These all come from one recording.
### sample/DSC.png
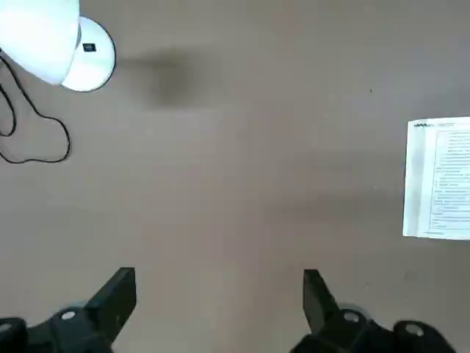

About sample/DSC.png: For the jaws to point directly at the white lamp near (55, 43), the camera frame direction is up.
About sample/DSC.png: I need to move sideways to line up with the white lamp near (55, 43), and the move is 18 cm to the left.
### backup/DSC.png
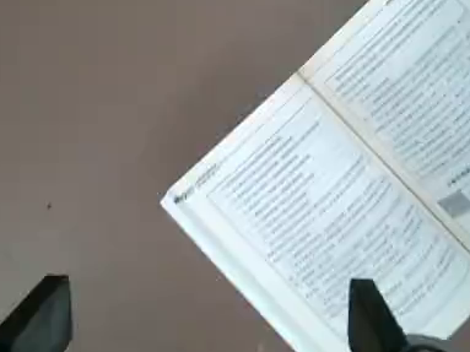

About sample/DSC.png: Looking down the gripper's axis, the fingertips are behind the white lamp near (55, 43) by 16 cm.
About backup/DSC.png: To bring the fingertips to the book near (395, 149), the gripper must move 14 cm to the right, 0 cm up and 25 cm forward.
